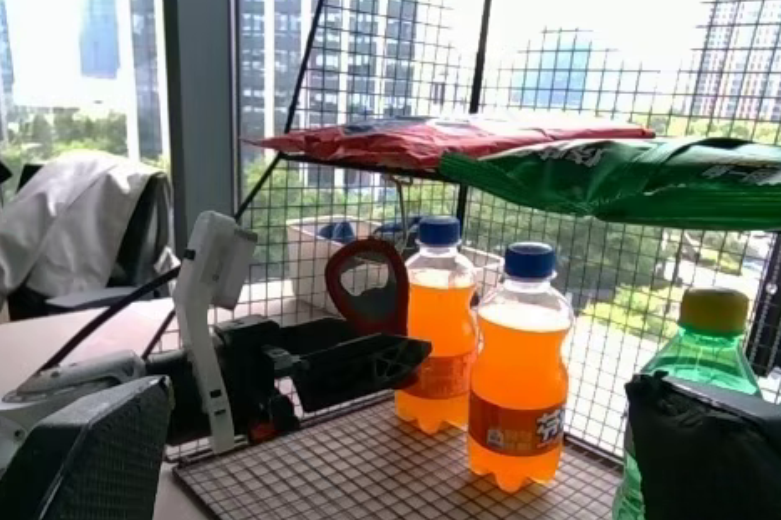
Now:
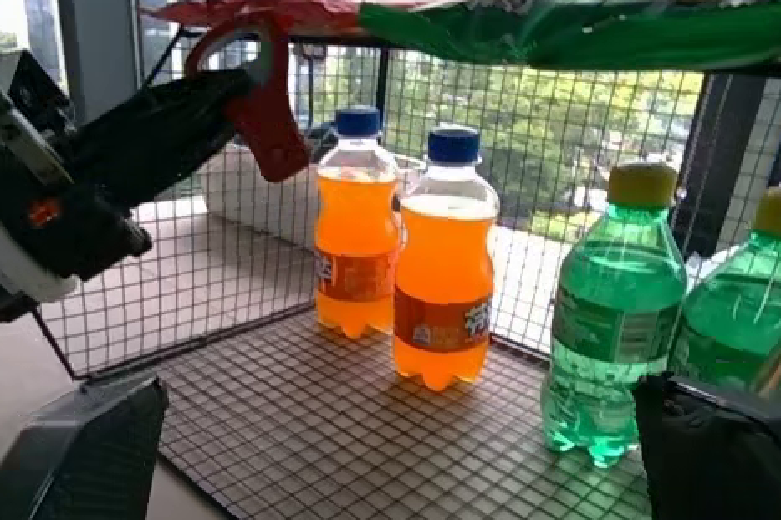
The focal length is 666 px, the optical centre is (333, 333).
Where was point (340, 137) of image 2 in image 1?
[422, 245]
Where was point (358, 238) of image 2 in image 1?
[436, 337]
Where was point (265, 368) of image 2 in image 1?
[342, 460]
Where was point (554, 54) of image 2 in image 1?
[620, 209]
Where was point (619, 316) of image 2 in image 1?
hidden
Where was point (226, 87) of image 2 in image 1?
moved
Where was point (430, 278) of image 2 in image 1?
[505, 383]
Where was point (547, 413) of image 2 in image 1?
out of view
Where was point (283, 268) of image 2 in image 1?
hidden
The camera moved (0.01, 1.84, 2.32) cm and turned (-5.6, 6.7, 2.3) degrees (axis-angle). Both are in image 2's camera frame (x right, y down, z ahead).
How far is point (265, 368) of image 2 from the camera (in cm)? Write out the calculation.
In image 1: (342, 460)
Lens distortion: small
With the camera's turn undone = (342, 460) rotated by (5.6, -6.7, -2.3) degrees = (268, 395)
Shift in y = 395 - 368 = 27 px
Pixels from centre = 395 - 333 = 62 px
Depth = (focal length · move down - pixels from centre · move ahead) / shift = (666 · 1.84 - 62 · 2.32) / 27 = (1225.44 - 143.84) / 27 = 1081.6 / 27 = 40.1 cm
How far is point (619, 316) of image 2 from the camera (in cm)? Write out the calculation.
In image 1: hidden, so can't triangulate
Depth by eye ≈ 30.0 cm
